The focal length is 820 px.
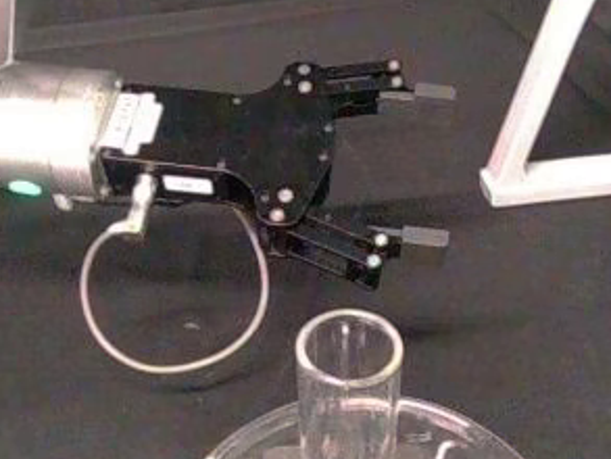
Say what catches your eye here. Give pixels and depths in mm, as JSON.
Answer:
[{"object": "test tube", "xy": [343, 443], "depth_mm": 138}]

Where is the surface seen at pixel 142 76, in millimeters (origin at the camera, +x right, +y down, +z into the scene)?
(-132, -124, 659)

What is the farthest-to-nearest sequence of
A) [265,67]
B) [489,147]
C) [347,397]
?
1. [265,67]
2. [489,147]
3. [347,397]

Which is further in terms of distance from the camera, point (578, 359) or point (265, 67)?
point (265, 67)

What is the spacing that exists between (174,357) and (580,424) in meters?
0.194

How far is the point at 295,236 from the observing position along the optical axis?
1.113 ft

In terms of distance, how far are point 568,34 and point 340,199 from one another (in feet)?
0.538

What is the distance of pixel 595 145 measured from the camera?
54.7cm

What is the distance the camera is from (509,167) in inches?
19.31

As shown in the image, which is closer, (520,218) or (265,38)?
(520,218)

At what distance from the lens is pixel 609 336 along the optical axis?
415 mm

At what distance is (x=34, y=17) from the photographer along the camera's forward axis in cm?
76.0

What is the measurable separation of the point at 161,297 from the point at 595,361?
22.3 cm

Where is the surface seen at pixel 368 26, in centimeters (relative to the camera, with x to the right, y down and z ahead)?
(5.4, -17.6, 70.8)

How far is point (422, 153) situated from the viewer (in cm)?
55.0

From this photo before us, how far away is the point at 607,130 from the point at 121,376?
0.362 metres

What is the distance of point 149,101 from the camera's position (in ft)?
1.187

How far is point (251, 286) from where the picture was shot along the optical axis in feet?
1.465
